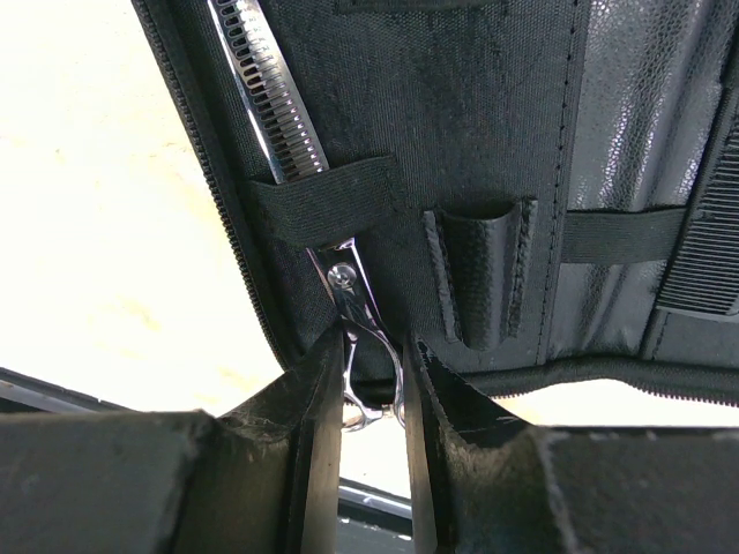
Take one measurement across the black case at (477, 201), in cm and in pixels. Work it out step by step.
Actual size ~ 12.8 cm
Endpoints: (216, 201), (700, 201)
Size in pixels = 700 - 216 = 484 px
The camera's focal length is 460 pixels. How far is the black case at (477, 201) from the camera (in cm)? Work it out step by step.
Distance from the camera = focal length * actual size / size in pixels = 460 * 12.8 / 484 = 12.2 cm
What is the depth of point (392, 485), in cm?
25.2
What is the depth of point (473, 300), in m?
0.137
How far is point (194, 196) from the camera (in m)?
0.138
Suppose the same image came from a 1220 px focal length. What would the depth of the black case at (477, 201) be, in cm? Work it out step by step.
Distance from the camera = focal length * actual size / size in pixels = 1220 * 12.8 / 484 = 32.3 cm
